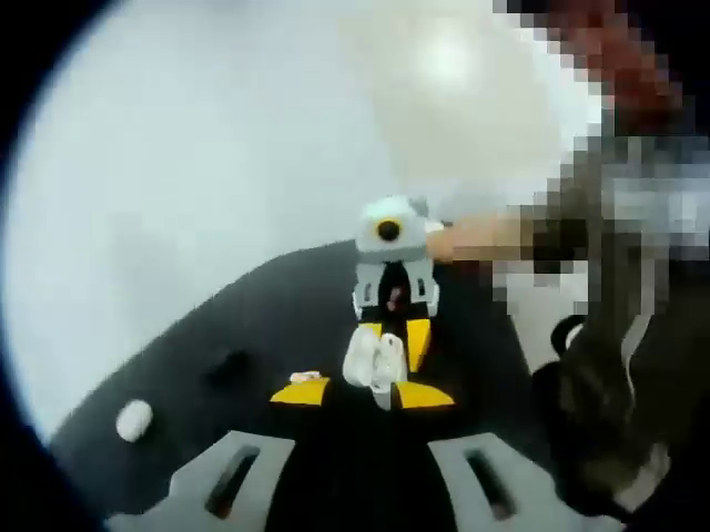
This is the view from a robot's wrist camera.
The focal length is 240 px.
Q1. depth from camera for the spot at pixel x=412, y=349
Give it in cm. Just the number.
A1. 17.9

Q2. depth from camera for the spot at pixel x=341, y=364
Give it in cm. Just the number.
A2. 20.9

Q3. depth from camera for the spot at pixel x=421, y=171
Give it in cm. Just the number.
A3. 64.8

